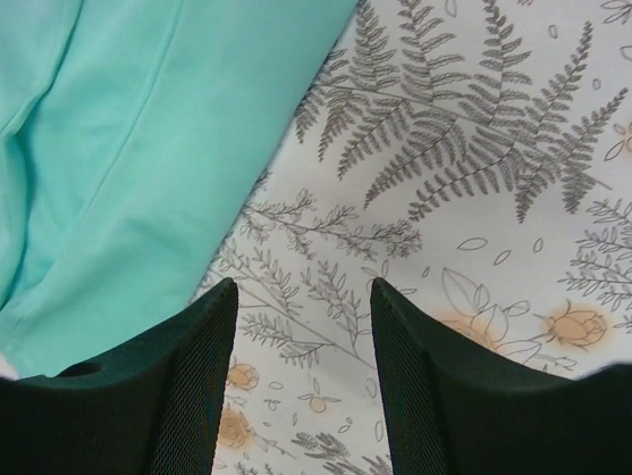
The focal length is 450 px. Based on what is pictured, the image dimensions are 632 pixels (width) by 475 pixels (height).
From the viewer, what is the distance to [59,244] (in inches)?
10.75

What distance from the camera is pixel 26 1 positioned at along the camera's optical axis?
0.806ft

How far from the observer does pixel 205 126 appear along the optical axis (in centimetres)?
22.6

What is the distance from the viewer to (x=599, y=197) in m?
0.177

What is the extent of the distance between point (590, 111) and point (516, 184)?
37 mm

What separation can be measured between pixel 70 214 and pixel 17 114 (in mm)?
68

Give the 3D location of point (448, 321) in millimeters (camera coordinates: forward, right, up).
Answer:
(209, 62, -39)

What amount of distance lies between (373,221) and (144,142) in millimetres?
133

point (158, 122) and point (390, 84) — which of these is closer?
point (390, 84)

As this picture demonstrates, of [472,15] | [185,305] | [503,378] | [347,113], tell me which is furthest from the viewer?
[185,305]

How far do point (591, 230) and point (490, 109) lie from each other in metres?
0.063

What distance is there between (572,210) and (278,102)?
13.6 cm

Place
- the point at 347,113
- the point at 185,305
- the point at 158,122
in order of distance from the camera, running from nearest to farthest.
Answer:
the point at 347,113 → the point at 158,122 → the point at 185,305

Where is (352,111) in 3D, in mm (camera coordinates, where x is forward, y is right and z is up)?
(201, 16, 57)

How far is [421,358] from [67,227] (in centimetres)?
25.7

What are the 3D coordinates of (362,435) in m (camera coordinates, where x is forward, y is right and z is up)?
(0.239, 0.025, -0.106)

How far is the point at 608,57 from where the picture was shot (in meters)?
0.165

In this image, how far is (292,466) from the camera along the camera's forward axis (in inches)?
10.24

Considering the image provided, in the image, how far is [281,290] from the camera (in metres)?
0.235

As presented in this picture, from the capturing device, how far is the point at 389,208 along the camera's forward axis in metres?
0.206

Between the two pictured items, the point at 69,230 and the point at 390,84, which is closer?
the point at 390,84

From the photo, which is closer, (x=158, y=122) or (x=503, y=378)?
(x=503, y=378)

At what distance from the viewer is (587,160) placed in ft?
0.576
